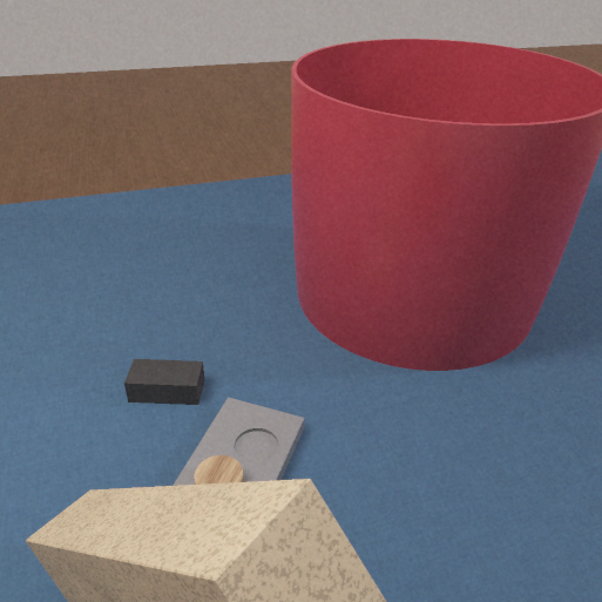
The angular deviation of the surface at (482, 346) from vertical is 5°.
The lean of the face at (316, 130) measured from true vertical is 0°.
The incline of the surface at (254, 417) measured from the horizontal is 0°.
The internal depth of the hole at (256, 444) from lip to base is 0.3 centimetres.
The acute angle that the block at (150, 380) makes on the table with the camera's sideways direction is 2°.
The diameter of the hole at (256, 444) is 3.0 centimetres.
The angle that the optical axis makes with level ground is 36°.
